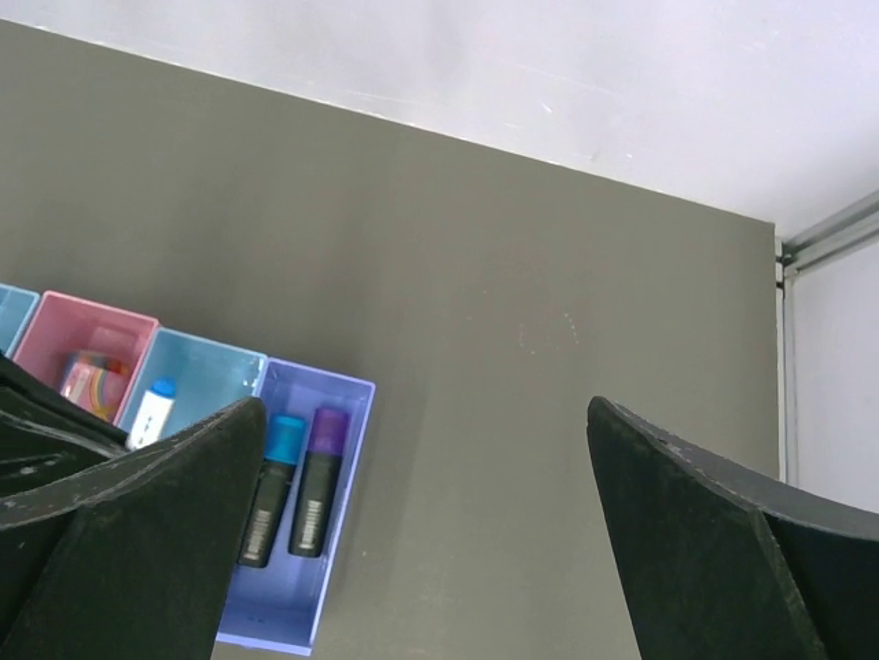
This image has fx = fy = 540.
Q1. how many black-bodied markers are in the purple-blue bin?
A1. there are two black-bodied markers in it.

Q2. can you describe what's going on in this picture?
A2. a gripper with two dark fingers is over a grey-brown surface that's mostly empty. on the left there's a row of small open bins in pink, light blue and purple-blue, holding some markers and other small items. there's a white area along the top and a metal frame at the right edge.

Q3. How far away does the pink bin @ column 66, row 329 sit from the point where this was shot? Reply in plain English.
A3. The depth of the pink bin @ column 66, row 329 is 14.6 in.

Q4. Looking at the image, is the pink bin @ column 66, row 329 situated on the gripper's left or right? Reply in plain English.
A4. Aligning the TCP with the pink bin @ column 66, row 329 requires a shift to the left.

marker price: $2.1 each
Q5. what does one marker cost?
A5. one marker costs $2.1.

